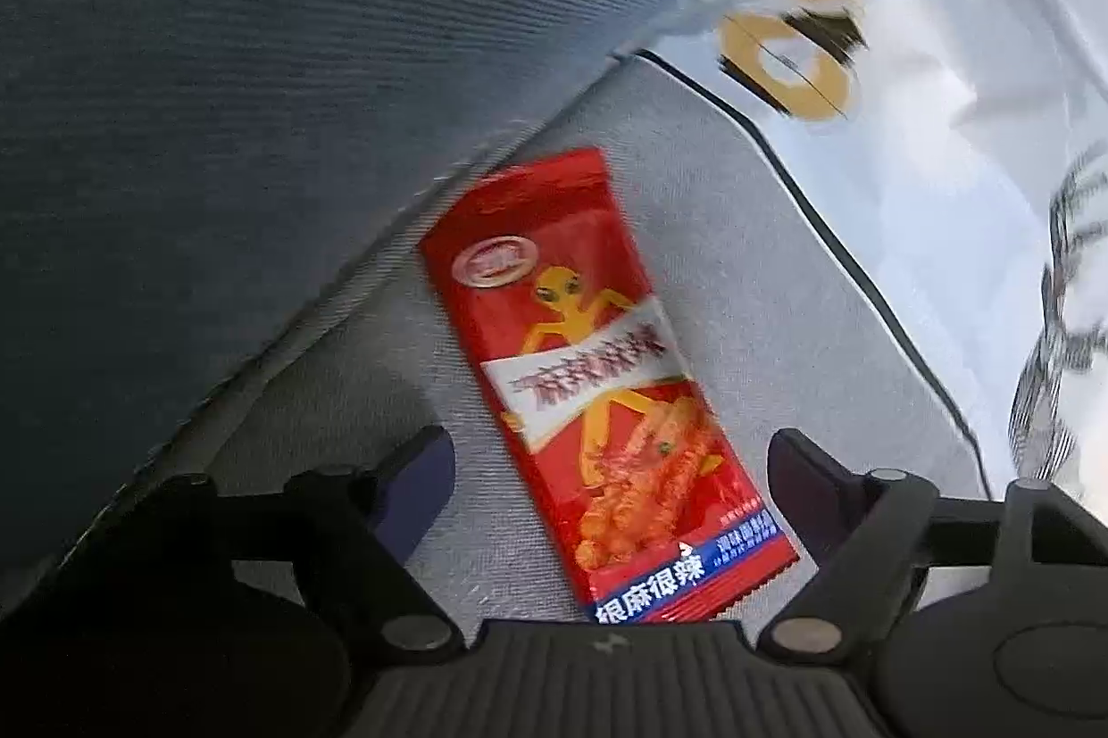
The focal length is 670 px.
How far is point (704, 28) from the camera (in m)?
0.249
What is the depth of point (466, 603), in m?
0.159
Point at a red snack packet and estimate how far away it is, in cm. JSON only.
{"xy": [661, 526], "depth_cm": 17.2}
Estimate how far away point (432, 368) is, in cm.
17.2
